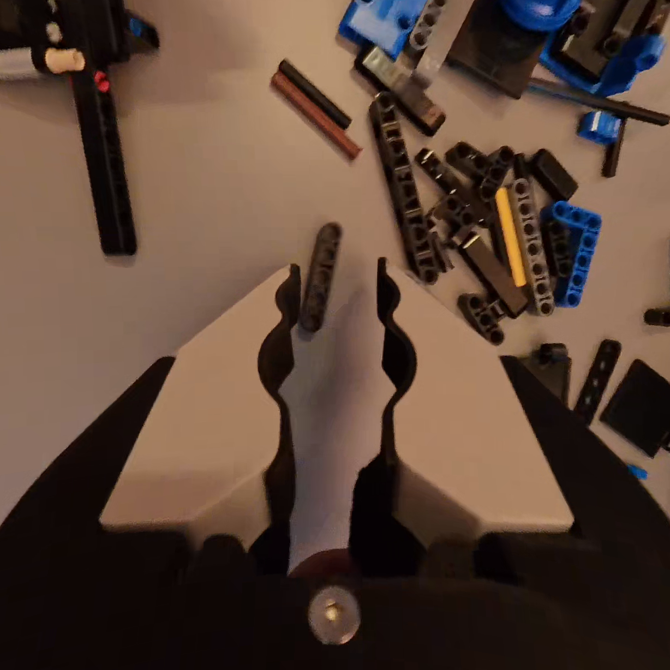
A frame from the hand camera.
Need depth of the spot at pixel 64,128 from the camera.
140mm
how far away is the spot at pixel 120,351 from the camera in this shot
151mm
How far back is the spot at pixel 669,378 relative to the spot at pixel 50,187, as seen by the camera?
56mm
